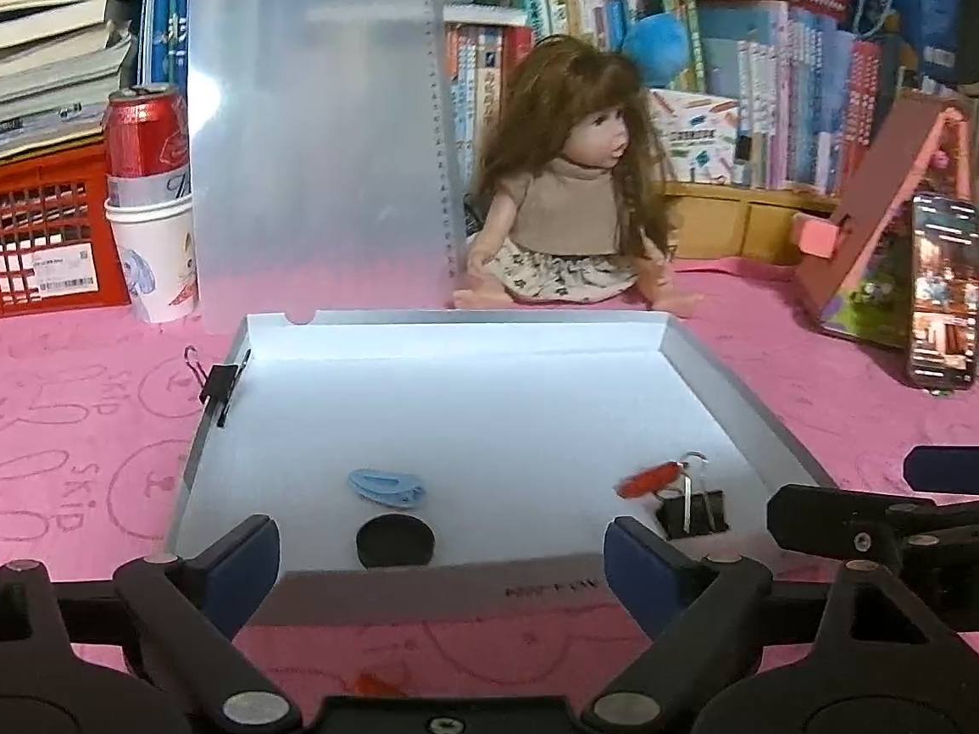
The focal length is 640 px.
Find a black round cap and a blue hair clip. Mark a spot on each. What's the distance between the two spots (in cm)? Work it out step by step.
Black round cap: pixel (395, 542), depth ~ 26.7 cm
Blue hair clip: pixel (386, 485), depth ~ 29.6 cm
Offset in the image plane ~ 2.1 cm
Depth offset = 29.6 - 26.7 = 2.9 cm
Straight-line distance = sqrt(offset in the image plane**2 + depth offset**2) = sqrt(2.1**2 + 2.9**2) = 3.6 cm
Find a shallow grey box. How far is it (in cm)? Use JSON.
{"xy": [730, 398], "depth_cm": 36.2}
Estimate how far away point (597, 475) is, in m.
0.323
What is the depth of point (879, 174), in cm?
47.9
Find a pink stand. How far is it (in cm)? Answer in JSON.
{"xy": [868, 217], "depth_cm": 47.8}
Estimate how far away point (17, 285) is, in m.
0.472
